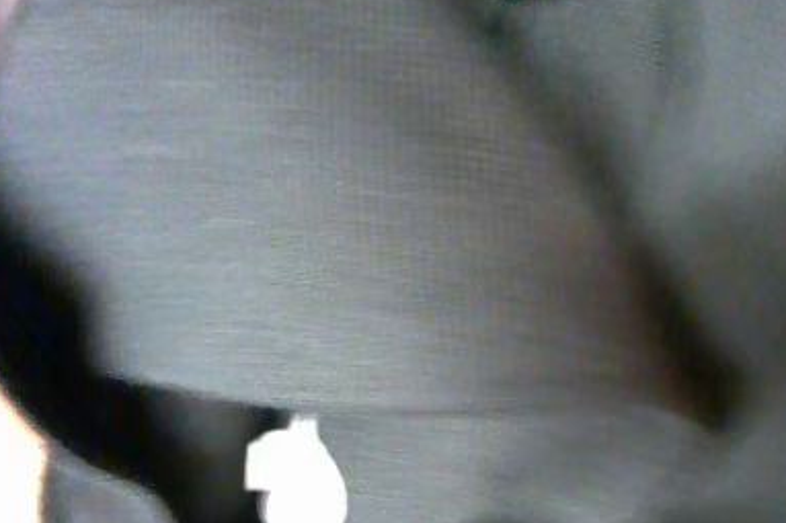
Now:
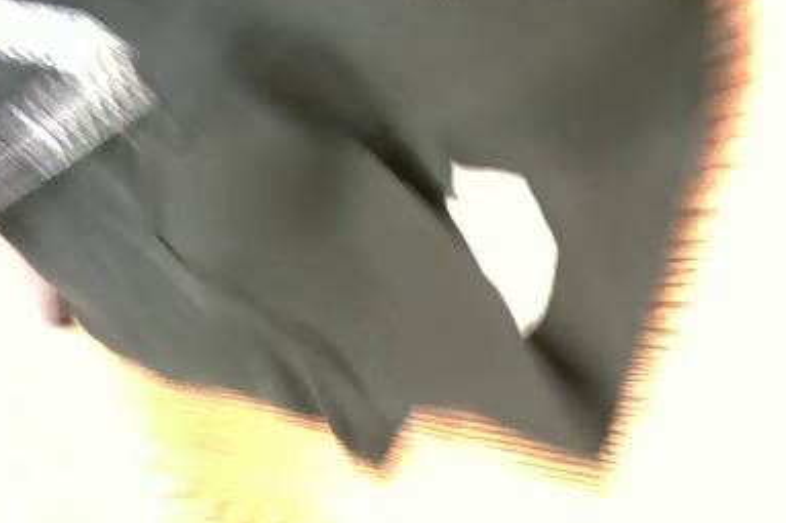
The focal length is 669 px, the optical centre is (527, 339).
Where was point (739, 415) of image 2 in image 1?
out of view
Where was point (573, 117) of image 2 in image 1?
out of view
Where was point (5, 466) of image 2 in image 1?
out of view
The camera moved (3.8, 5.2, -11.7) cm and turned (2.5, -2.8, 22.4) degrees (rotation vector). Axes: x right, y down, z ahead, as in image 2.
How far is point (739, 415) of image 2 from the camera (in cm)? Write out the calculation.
In image 1: out of view, so can't triangulate
Depth ≈ 22.5 cm
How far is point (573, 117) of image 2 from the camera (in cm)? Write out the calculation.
In image 1: out of view, so can't triangulate
Depth ≈ 23.0 cm
